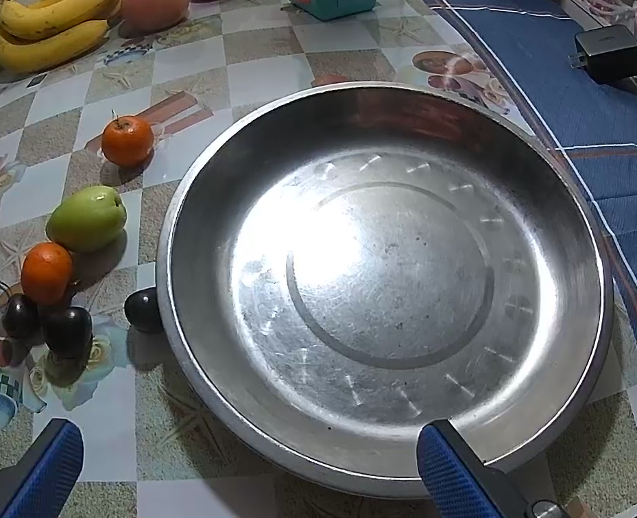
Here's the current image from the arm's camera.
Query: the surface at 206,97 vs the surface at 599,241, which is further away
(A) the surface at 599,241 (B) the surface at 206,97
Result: B
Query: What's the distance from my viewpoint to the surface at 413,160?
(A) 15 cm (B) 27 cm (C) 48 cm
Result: B
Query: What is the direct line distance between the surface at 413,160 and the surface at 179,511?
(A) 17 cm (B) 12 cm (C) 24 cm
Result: C
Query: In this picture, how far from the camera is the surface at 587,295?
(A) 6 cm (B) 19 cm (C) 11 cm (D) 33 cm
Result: B
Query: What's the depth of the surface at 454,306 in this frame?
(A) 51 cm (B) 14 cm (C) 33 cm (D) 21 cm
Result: D
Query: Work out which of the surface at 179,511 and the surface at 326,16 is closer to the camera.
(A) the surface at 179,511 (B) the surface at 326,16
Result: A
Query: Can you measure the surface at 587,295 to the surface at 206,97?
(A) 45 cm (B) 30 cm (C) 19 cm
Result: B
